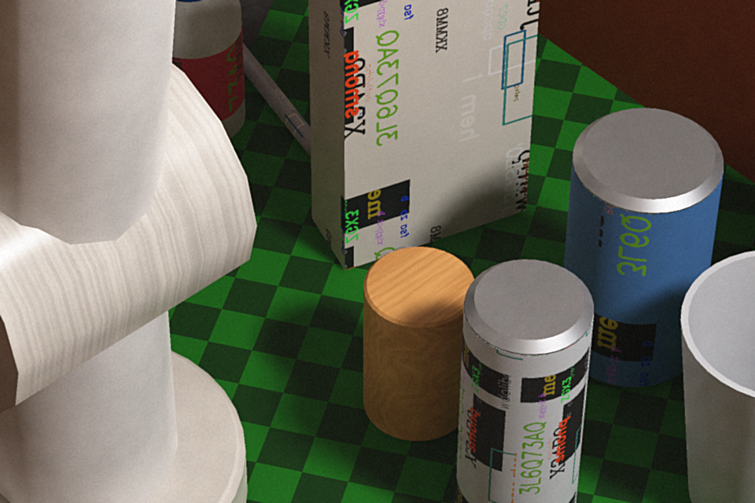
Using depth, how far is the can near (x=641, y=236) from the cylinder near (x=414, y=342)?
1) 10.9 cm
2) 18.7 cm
1)
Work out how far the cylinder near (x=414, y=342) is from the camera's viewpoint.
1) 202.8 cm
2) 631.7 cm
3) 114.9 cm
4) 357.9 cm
3)
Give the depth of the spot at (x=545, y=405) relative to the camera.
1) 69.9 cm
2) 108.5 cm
2)
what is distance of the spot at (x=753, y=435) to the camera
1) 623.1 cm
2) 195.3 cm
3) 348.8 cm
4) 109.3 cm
4)
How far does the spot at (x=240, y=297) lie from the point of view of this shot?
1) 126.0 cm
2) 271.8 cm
1)
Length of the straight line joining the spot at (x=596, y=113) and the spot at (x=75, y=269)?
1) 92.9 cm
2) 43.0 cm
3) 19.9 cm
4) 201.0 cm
2)
